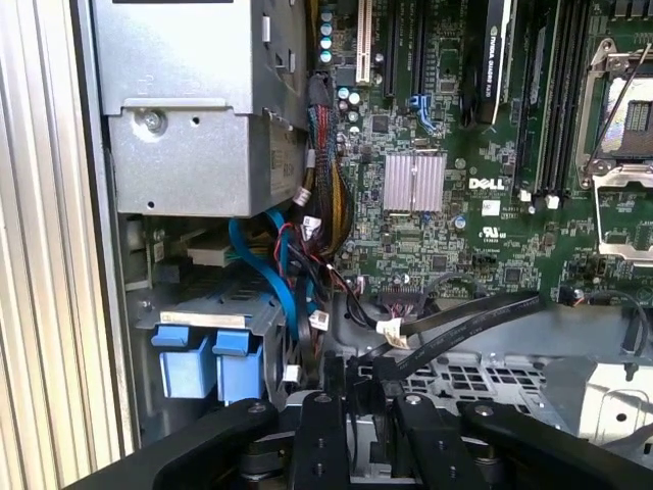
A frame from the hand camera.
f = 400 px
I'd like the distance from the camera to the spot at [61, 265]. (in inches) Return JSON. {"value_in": 14.5}
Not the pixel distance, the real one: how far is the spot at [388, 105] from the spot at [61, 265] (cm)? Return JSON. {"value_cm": 32.3}
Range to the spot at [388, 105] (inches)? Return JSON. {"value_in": 11.6}
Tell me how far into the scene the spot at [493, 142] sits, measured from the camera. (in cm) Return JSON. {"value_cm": 29.4}
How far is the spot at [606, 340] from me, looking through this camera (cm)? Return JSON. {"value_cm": 33.2}
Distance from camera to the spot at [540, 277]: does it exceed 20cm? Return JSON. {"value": true}
